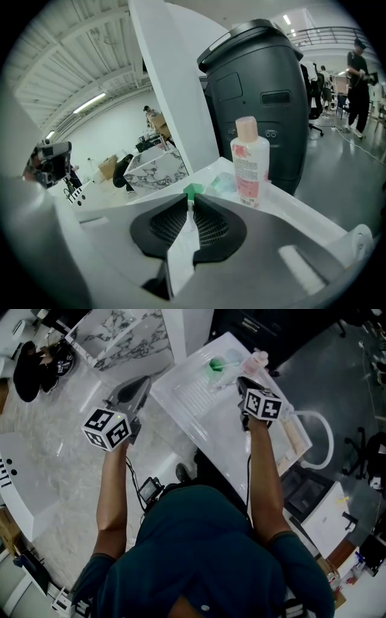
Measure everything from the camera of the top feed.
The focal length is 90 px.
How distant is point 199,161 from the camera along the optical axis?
0.607 meters

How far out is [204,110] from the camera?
53.0cm

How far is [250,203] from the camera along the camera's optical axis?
0.159 meters

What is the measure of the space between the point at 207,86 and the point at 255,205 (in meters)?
0.950

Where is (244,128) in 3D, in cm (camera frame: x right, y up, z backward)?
(7.7, 3.5, -12.0)

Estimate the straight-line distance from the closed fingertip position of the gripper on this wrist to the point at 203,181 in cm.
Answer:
25.3

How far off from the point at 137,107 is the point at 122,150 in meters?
1.922

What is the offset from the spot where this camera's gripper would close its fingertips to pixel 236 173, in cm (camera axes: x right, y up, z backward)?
(9.2, 1.2, -5.6)

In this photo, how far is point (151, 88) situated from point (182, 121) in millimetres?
3937

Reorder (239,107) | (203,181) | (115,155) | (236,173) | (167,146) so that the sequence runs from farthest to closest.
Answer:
(115,155) → (167,146) → (239,107) → (203,181) → (236,173)

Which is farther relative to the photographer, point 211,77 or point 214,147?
point 214,147

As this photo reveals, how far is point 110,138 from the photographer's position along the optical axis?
3047 mm

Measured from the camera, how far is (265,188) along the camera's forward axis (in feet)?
0.471

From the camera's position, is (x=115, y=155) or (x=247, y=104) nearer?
(x=247, y=104)

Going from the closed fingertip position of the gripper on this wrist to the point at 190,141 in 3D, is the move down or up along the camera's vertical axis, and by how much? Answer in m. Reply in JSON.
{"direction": "up", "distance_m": 0.118}

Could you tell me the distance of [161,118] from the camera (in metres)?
1.616

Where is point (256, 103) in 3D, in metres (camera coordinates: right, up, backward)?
(0.292, 0.225, -0.340)

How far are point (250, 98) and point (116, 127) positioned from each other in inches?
173.94

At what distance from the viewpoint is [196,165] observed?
604 millimetres

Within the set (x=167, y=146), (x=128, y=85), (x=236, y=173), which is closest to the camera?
(x=236, y=173)

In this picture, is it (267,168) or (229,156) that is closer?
(267,168)

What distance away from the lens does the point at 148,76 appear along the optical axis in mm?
2275

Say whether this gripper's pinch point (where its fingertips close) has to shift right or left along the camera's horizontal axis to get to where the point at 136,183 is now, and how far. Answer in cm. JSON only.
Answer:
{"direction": "left", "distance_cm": 42.9}

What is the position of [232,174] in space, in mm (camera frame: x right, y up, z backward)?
(143, -77, -305)

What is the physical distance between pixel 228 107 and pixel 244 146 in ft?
1.471

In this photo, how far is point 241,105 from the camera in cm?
40.6

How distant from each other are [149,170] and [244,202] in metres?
0.646
